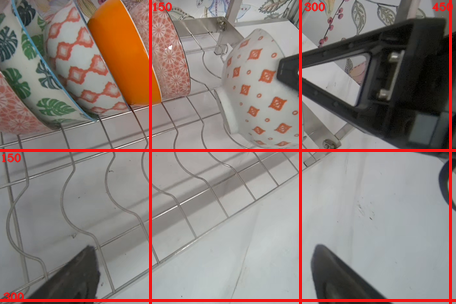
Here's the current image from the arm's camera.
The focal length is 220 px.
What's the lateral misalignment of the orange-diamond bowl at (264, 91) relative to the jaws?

Best guess: 0.050 meters right.

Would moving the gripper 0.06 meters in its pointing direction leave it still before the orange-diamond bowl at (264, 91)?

yes

